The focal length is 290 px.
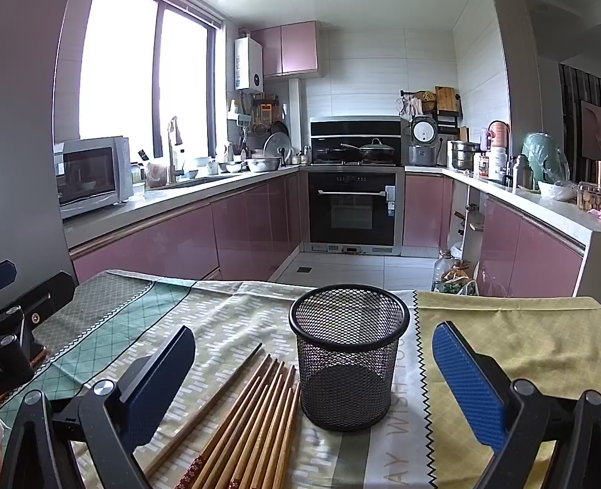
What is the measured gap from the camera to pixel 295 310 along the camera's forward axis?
219 mm

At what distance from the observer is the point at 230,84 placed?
2.284 meters

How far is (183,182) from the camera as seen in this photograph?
173.5cm

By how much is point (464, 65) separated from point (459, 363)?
2.956 m

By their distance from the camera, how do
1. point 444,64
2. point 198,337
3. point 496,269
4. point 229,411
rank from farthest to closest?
point 444,64 > point 496,269 > point 198,337 > point 229,411

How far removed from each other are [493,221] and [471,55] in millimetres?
1748

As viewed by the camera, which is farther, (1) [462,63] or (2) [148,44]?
(1) [462,63]

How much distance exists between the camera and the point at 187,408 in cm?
22.8

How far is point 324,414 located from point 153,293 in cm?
36.5

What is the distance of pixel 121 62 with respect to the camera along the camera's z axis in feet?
4.119

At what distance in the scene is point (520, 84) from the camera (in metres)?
1.220

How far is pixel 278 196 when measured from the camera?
6.980 ft

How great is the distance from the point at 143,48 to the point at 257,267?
1.679 m

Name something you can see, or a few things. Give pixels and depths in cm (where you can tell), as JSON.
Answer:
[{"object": "patterned cloth", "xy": [523, 345], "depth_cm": 25.9}, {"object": "oven", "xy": [353, 211], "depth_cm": 249.1}, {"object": "empty black mesh cup", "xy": [348, 356]}]

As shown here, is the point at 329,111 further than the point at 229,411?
Yes

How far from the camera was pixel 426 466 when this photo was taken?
0.509ft

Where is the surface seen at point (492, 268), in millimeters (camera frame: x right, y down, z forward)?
(872, 107, 1120)

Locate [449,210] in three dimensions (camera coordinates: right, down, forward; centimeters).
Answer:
(120.1, -28.1, 213.6)
